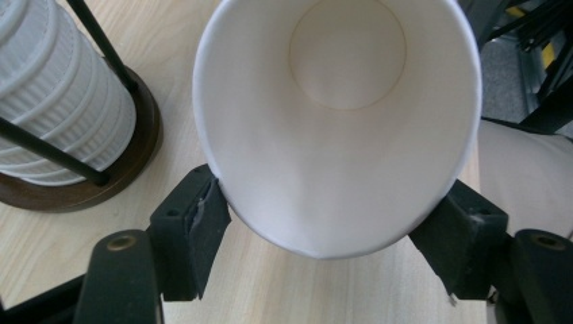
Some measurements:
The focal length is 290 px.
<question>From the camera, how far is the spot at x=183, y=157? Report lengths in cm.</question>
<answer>19.4cm</answer>
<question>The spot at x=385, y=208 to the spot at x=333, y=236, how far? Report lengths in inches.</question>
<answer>0.7in</answer>
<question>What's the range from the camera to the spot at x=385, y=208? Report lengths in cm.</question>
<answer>8.0cm</answer>
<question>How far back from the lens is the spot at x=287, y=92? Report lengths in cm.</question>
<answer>10.2cm</answer>
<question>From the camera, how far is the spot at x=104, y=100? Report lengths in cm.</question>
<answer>15.2cm</answer>
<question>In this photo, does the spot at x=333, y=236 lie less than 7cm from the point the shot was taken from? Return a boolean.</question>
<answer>false</answer>
